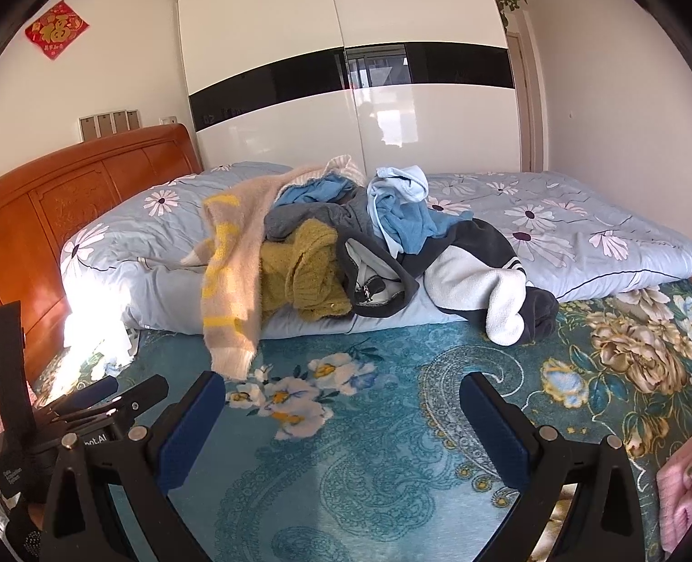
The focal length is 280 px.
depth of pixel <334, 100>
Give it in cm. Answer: 138.4
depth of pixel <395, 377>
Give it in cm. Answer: 34.9
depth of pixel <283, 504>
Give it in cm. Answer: 21.6
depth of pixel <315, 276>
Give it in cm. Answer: 33.1
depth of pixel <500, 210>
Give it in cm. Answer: 71.0
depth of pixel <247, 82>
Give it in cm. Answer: 133.2
